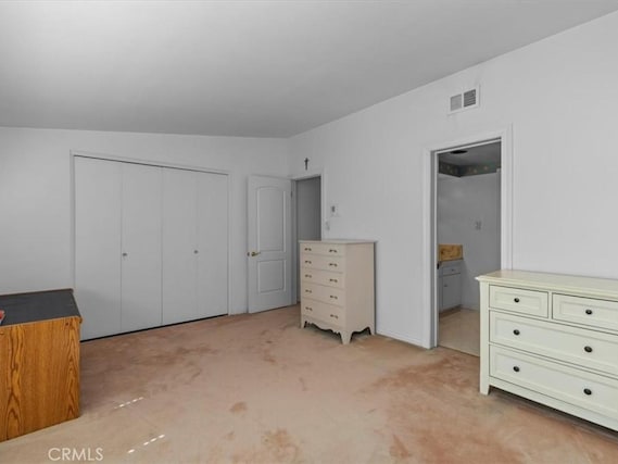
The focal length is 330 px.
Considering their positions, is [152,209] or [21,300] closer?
[21,300]

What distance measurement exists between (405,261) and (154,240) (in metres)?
2.94

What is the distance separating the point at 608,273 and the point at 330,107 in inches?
112

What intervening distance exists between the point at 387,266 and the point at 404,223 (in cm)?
52

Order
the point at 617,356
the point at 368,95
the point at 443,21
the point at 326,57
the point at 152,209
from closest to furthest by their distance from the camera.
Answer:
the point at 617,356
the point at 443,21
the point at 326,57
the point at 368,95
the point at 152,209

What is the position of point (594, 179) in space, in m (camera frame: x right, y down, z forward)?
(1.91, -0.35, 2.14)

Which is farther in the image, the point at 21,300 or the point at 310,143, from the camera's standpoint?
the point at 310,143

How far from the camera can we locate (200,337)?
146 inches

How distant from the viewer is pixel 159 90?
2.85m

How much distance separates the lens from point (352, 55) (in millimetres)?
2487

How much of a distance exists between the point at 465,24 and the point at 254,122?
8.24 feet

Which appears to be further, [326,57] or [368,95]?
[368,95]

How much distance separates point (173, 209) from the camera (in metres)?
4.19

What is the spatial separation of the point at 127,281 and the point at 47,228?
938mm

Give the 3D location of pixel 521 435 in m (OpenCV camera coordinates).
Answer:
(1.21, 1.16, 1.84)

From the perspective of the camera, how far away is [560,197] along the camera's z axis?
2.29 meters

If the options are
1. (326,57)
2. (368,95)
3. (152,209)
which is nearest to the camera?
(326,57)

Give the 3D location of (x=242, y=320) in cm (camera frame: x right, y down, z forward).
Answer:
(-86, 115, 437)

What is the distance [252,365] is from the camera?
291 cm

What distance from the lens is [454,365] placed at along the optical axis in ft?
9.17

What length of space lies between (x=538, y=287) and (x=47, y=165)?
4409mm

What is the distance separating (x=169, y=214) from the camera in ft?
13.6

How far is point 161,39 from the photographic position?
2095mm
